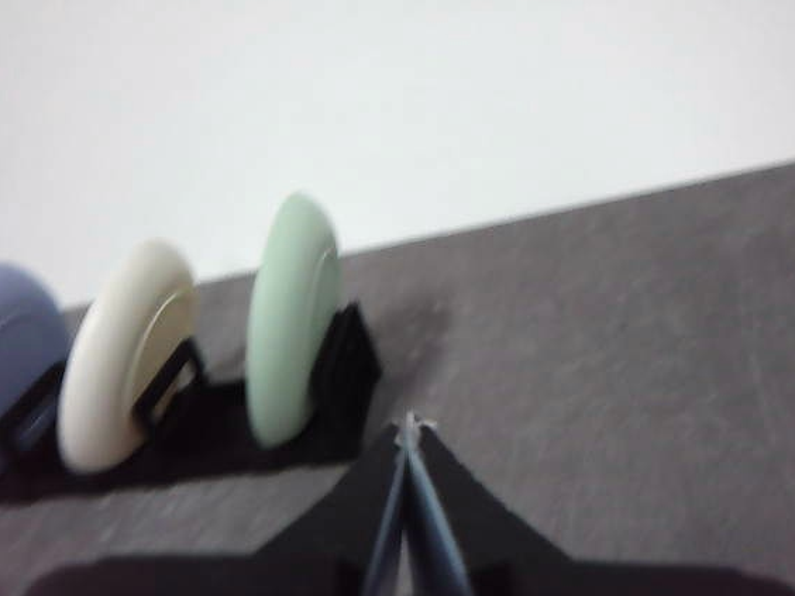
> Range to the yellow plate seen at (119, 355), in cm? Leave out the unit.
44.3
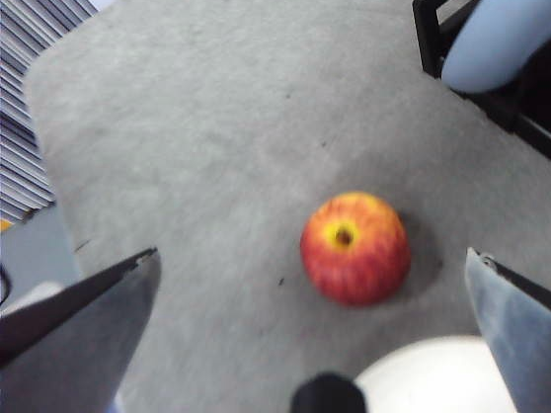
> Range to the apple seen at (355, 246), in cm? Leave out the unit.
26.9
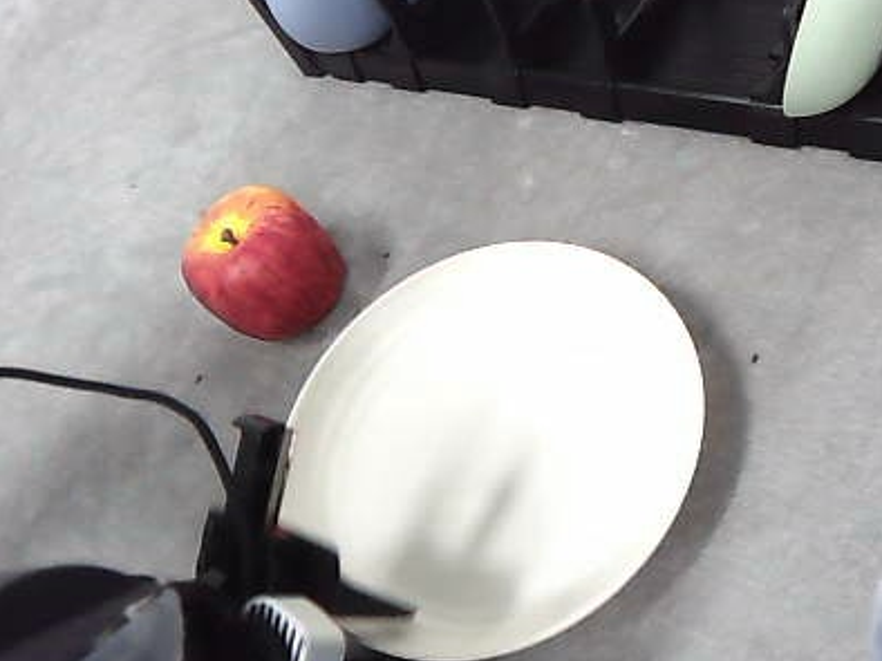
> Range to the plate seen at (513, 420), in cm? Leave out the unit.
46.2
